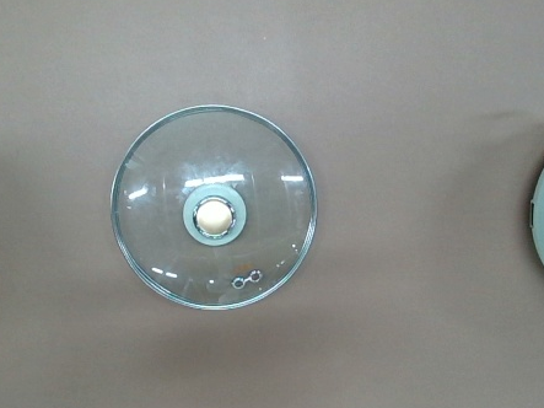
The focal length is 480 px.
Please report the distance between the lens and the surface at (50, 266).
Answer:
about 545 millimeters
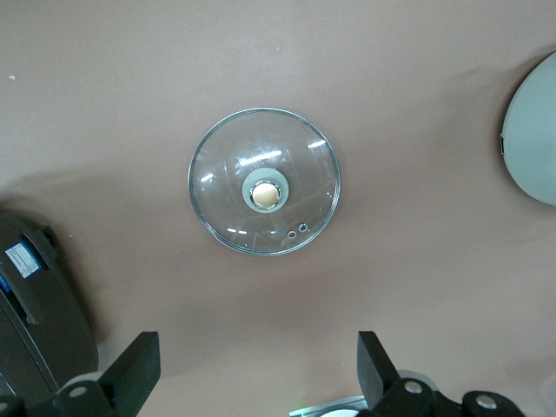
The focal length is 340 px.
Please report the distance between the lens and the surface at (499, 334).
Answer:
about 637 millimeters
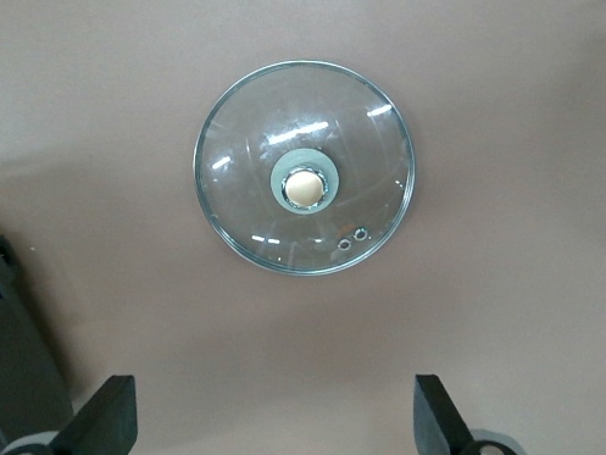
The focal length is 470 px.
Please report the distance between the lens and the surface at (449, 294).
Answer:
about 562 millimeters
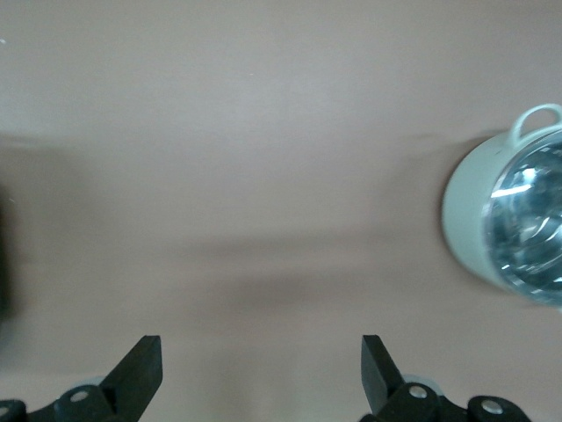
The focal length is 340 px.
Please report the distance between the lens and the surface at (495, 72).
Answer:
about 533 millimeters
